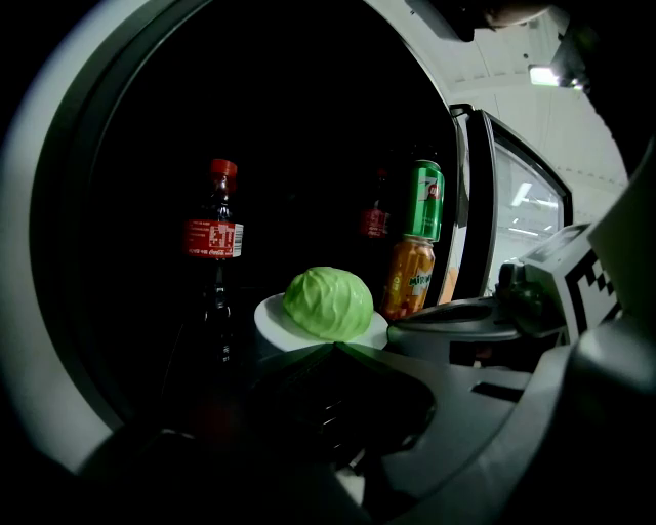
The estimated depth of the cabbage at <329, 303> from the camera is 0.13 m.
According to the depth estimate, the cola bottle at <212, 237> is 0.10 m from the camera.
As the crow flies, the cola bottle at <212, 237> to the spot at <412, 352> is 0.19 m.
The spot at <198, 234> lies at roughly 0.10 m from the camera.
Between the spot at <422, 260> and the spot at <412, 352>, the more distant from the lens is the spot at <422, 260>.
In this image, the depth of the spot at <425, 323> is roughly 0.12 m.
